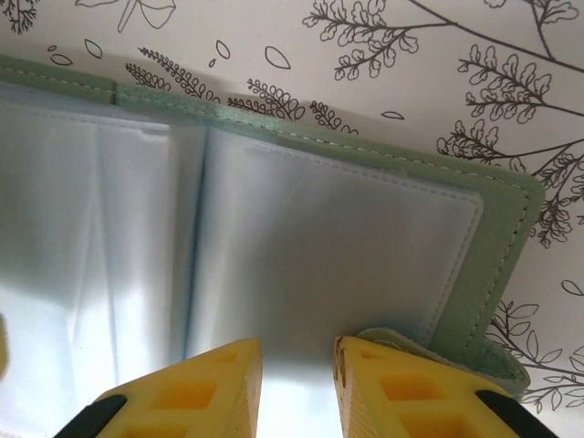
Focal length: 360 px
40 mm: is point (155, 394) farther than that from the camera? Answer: yep
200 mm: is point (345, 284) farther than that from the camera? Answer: nope
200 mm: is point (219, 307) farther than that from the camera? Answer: nope
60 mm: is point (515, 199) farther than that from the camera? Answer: yep
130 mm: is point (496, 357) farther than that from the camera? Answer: nope
